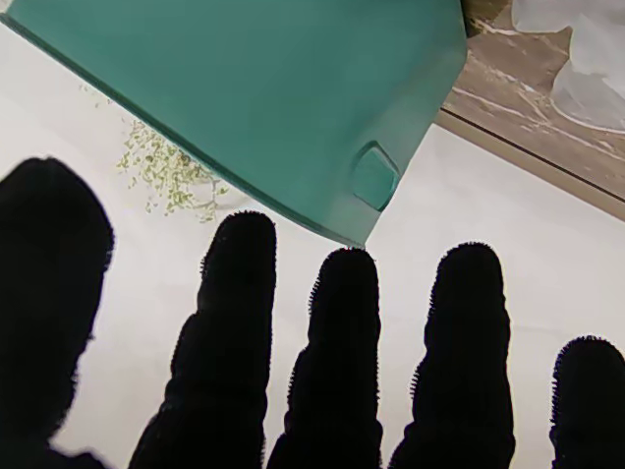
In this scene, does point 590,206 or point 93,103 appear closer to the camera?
point 590,206

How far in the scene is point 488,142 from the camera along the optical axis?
0.54 metres

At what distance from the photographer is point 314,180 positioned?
0.817ft

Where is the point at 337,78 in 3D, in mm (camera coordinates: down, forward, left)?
(-70, 242, -11)

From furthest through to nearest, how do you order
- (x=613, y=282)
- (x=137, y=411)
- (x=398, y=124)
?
(x=137, y=411) > (x=613, y=282) > (x=398, y=124)

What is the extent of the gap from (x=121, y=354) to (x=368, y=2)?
0.58m

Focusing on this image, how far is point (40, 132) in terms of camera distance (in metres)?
0.80

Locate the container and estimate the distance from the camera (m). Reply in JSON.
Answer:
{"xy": [249, 42], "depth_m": 0.246}

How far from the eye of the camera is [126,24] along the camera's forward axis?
0.868 feet

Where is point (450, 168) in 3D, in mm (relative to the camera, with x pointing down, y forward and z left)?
(-72, 595, -150)

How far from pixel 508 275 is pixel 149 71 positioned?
418 mm

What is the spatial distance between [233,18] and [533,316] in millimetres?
418

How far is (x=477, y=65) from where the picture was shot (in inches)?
14.66

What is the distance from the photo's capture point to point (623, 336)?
50.4cm

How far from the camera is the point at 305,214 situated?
25.2 centimetres

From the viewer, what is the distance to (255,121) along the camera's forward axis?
238mm

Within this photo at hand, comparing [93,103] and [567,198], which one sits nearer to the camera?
[567,198]

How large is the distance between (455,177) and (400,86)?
343 millimetres
